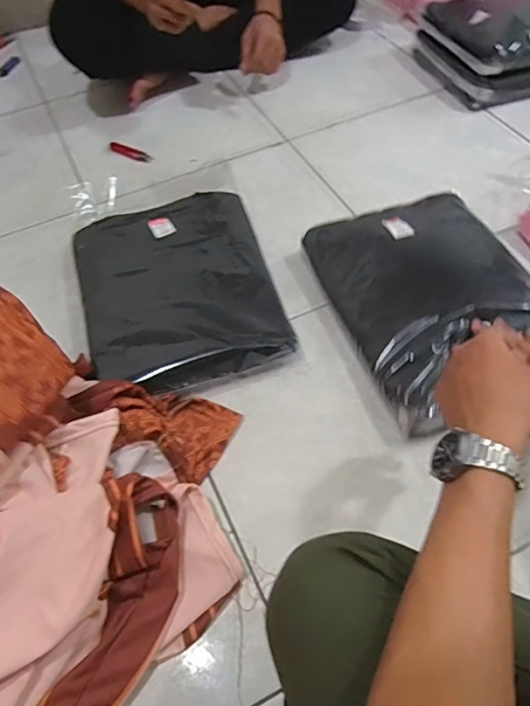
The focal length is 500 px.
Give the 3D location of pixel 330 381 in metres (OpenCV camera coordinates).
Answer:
(0.087, 0.038, 0.675)

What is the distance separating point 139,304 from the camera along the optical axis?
70.0cm

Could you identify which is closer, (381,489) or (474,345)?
(474,345)

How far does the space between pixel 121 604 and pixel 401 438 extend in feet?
1.203

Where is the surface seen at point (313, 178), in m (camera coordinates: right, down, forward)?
(0.087, -0.313, 0.903)

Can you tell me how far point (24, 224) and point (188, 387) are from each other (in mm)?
452

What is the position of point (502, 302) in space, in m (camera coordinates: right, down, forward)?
(0.312, -0.066, 0.661)

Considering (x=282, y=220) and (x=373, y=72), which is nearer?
(x=282, y=220)

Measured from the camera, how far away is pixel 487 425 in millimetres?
395

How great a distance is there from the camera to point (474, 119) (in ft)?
3.254

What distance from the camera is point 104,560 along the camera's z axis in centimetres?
48.9

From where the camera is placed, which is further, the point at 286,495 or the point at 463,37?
the point at 463,37

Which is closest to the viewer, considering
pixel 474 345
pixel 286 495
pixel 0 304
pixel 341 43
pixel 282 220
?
pixel 474 345

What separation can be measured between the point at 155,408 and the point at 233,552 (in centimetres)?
19.4

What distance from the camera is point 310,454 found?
61.9 cm

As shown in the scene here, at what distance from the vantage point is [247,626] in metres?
0.522

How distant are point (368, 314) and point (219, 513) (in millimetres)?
317

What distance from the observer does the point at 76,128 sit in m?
1.007

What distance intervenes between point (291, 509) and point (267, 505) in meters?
0.028

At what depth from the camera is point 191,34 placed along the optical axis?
1.083 meters

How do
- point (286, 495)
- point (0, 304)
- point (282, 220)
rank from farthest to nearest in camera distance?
point (282, 220)
point (286, 495)
point (0, 304)

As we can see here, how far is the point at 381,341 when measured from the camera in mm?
651

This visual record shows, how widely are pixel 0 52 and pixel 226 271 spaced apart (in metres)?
0.950
